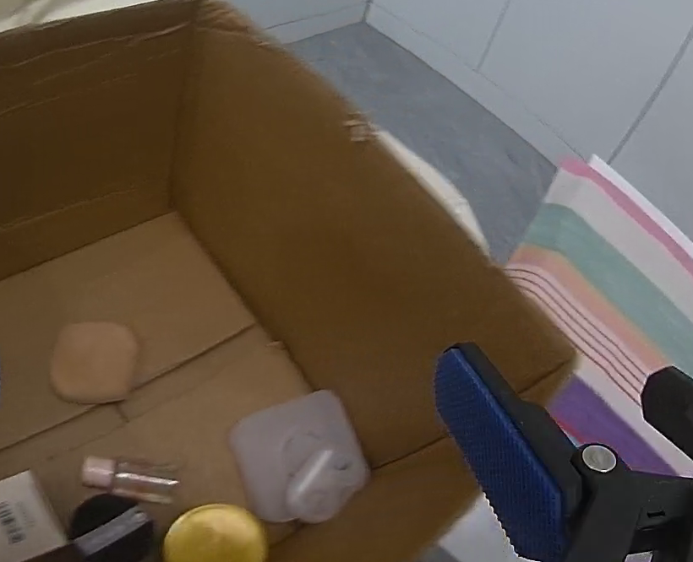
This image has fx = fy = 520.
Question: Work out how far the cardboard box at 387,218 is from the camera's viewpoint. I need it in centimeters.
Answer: About 26.1 cm

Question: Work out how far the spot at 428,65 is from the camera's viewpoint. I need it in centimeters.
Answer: About 151.0 cm

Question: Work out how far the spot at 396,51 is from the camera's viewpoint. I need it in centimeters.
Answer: About 150.7 cm

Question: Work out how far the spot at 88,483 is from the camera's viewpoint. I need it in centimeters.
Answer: About 28.3 cm

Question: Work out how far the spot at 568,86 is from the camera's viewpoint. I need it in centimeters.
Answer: About 125.3 cm

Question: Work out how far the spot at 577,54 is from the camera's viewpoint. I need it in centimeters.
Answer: About 118.2 cm

